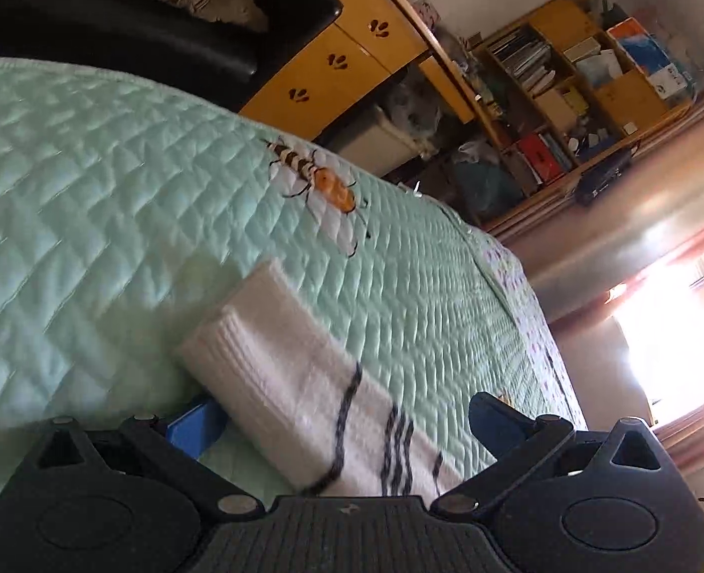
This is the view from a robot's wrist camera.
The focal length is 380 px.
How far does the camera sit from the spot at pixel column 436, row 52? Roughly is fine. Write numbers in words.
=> One hundred two centimetres
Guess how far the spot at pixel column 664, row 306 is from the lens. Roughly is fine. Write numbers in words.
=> One hundred seventy-five centimetres
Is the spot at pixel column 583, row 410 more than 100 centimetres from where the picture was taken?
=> Yes
